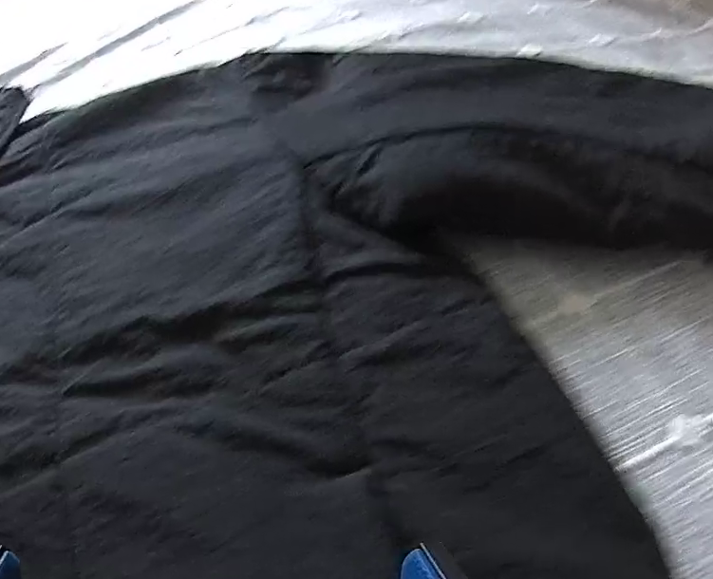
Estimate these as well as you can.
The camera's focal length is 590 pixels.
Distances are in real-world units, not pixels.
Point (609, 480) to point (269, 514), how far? 4.0 inches
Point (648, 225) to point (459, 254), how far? 3.3 inches
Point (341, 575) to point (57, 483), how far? 4.1 inches
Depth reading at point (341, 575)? 5.6 inches
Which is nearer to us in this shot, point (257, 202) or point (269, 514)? point (269, 514)
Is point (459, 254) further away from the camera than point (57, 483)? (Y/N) Y
